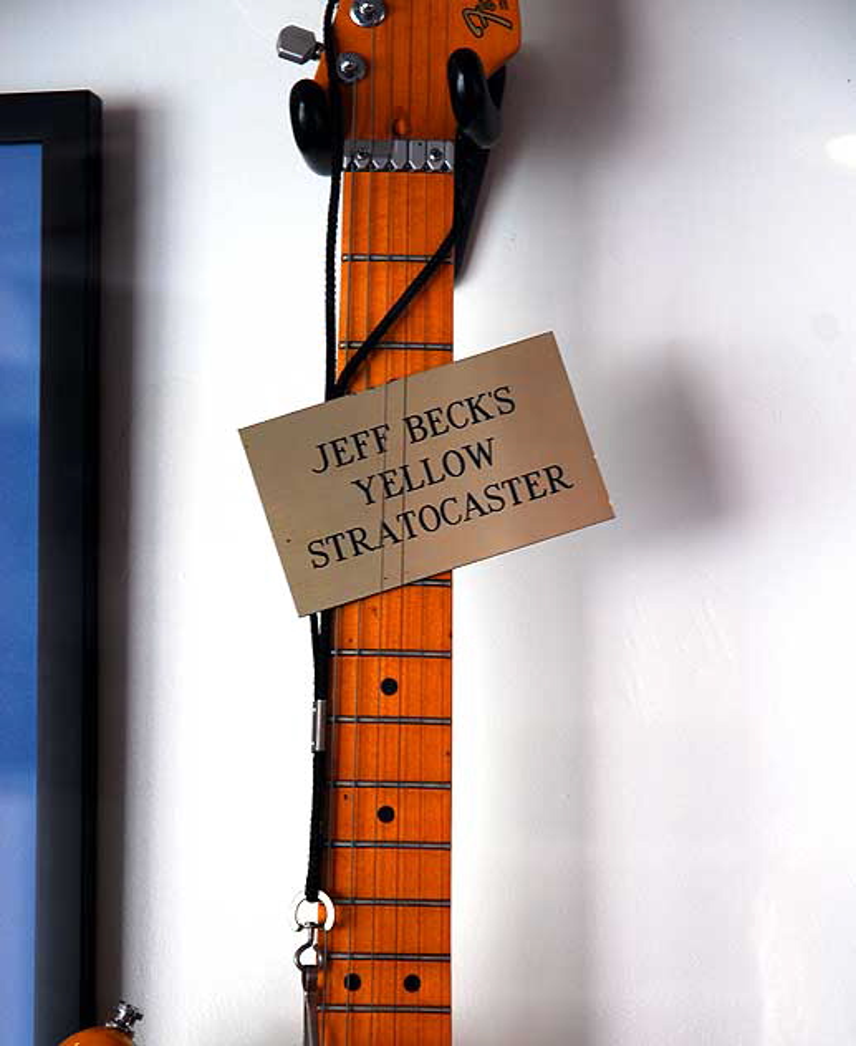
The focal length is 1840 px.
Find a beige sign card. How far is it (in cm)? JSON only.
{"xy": [426, 474], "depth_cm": 71.0}
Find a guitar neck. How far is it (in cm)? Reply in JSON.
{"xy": [393, 676], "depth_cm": 71.0}
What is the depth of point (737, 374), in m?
0.783
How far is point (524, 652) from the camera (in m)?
0.780
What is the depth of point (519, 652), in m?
0.780
